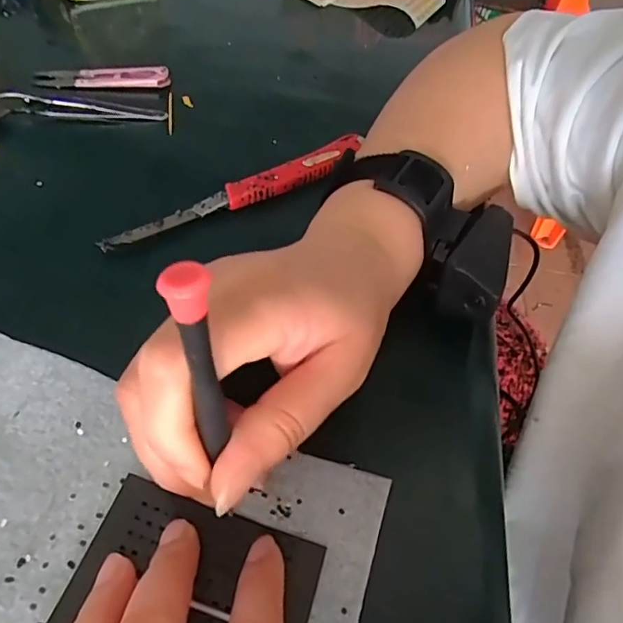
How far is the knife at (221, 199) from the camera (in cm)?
32.5
